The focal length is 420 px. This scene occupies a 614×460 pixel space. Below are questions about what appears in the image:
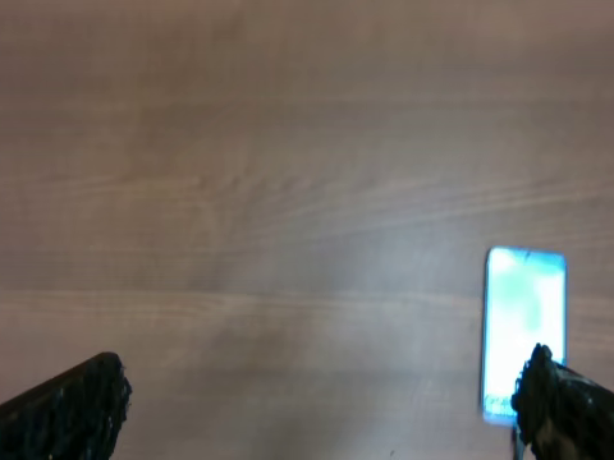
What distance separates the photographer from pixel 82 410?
8.2 centimetres

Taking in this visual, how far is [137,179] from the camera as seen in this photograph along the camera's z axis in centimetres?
45.3

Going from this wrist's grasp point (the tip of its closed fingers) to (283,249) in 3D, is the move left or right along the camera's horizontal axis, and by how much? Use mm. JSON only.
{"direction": "left", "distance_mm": 28}

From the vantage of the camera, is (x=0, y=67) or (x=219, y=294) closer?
(x=219, y=294)

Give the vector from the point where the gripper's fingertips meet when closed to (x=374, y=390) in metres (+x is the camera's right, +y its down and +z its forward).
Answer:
(0.059, 0.117, 0.291)

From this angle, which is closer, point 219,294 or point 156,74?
point 219,294

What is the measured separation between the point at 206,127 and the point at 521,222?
349 millimetres

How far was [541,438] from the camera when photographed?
0.284 feet

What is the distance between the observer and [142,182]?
0.451 m

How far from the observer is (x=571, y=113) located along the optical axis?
1.435 feet

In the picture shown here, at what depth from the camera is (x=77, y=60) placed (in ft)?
1.617

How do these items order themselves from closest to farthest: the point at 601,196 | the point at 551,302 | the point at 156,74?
the point at 551,302, the point at 601,196, the point at 156,74

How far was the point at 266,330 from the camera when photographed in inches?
15.99

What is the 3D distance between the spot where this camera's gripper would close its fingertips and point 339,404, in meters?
0.319

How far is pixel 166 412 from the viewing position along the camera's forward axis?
1.297ft

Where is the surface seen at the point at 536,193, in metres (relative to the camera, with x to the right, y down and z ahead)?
(0.240, -0.038, 0.419)

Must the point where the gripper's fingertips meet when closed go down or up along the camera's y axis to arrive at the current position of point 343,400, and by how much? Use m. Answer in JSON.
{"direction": "down", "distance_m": 0.126}

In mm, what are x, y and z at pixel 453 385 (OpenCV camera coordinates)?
(138, 146, 382)

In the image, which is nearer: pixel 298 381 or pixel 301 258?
pixel 298 381

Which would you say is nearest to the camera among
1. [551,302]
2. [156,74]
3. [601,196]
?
[551,302]

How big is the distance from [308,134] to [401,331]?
0.226 metres

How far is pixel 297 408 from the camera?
0.387 metres

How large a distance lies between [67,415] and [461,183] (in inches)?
16.28

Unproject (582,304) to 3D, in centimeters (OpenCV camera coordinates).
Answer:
(27.1, 7.4, 39.1)

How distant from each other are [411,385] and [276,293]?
0.509ft

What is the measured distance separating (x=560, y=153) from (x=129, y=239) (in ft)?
1.518

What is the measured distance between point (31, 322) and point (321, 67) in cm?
40.4
